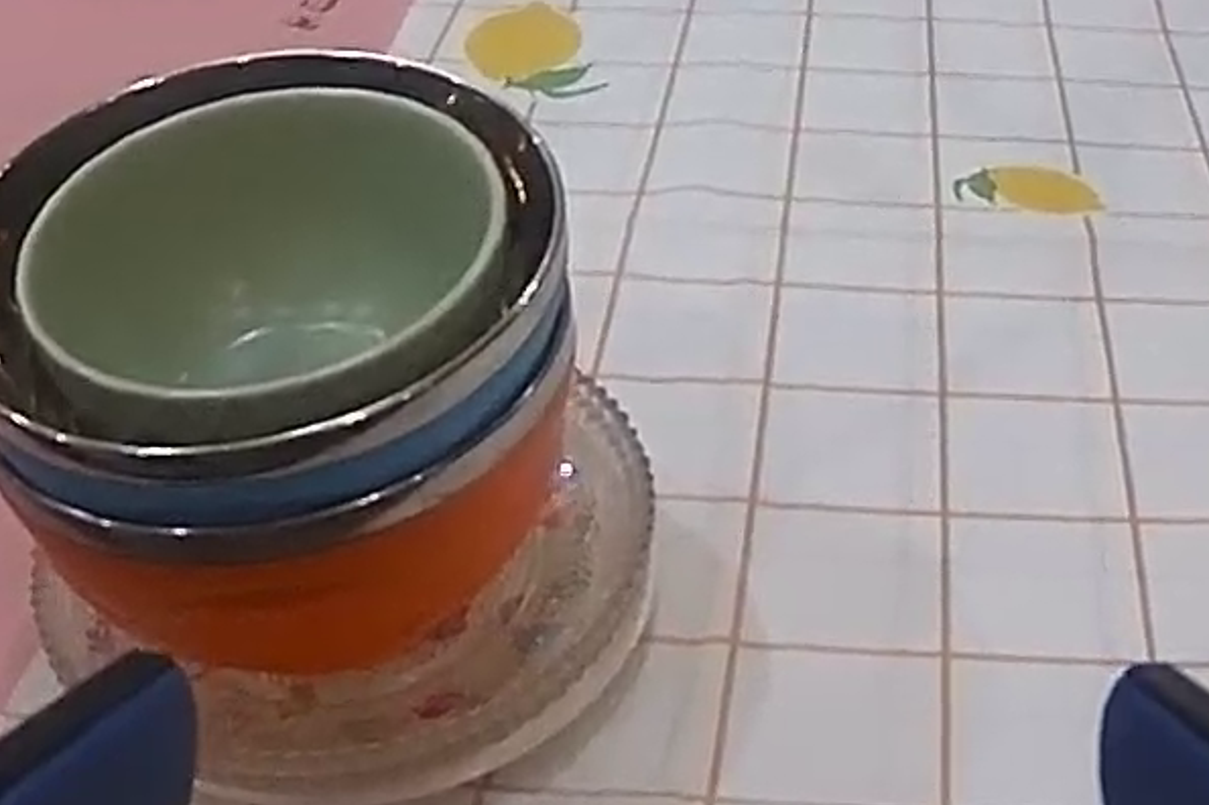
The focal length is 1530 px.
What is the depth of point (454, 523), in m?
0.287
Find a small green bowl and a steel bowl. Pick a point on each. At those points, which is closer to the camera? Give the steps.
Small green bowl: at (250, 263), depth ≈ 31.9 cm
Steel bowl: at (15, 391), depth ≈ 26.6 cm
Compare the depths: 26.6 < 31.9
Closer: steel bowl
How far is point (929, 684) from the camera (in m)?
0.345
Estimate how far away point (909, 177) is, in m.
0.524
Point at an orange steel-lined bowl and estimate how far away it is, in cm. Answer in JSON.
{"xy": [352, 602], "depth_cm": 28.7}
